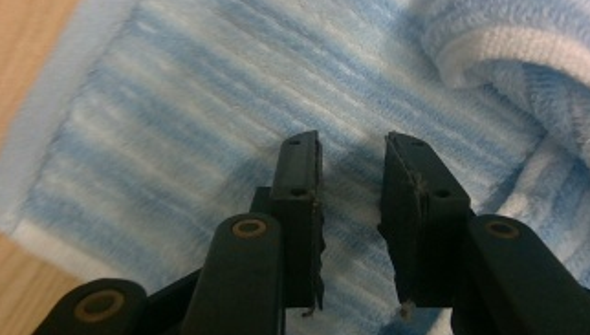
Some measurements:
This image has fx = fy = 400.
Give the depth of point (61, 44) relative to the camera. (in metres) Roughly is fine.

0.11 metres

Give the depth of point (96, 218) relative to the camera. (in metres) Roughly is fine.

0.12 metres

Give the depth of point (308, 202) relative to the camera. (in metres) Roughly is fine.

0.08 metres

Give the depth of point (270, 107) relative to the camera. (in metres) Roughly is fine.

0.11 metres

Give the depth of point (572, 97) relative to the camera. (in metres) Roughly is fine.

0.10 metres

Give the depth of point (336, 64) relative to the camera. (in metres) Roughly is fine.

0.11 metres

